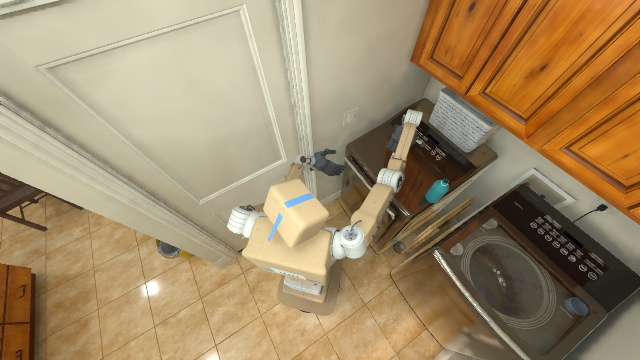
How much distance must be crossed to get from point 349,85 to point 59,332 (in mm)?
3163

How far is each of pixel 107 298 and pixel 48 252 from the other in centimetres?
92.5

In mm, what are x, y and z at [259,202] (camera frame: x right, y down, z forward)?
(-477, 177, 1795)

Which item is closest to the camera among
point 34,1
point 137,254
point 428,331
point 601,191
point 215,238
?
point 34,1

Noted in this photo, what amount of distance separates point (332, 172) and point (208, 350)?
72.18 inches

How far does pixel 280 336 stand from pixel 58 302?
2.11 meters

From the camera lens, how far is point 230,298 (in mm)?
2090

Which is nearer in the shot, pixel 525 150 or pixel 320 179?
pixel 525 150

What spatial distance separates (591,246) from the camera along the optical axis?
1202 mm

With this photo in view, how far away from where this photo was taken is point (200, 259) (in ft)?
7.45

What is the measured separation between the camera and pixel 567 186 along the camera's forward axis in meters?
1.31

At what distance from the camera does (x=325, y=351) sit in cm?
187.6

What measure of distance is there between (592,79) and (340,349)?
86.76 inches

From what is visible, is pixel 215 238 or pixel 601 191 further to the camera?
pixel 215 238

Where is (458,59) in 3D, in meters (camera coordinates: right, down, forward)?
(0.706, -0.614, 1.160)

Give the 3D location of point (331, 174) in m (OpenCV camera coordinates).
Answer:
(0.077, -0.037, 1.517)

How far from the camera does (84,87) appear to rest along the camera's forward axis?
0.71 meters

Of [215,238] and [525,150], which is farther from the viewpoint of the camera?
[215,238]

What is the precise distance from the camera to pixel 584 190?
4.105 ft

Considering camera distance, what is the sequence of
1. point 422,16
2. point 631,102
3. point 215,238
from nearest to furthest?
point 631,102, point 422,16, point 215,238

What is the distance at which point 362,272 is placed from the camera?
2171mm

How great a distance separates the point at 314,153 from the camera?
1.65 m

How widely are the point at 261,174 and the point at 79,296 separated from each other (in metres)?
2.26
